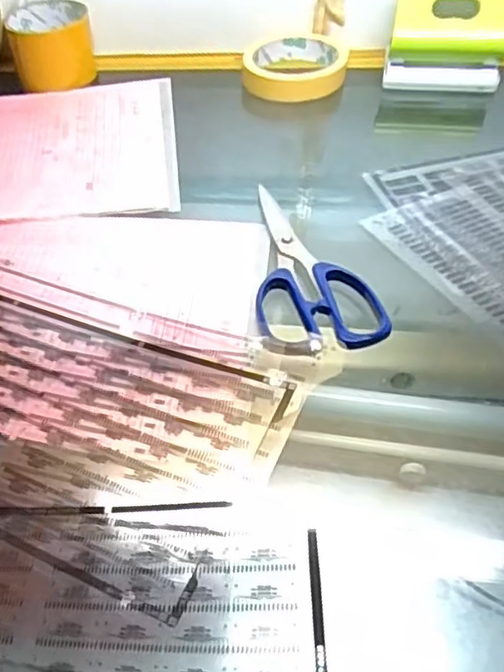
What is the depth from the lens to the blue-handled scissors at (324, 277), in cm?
41.1
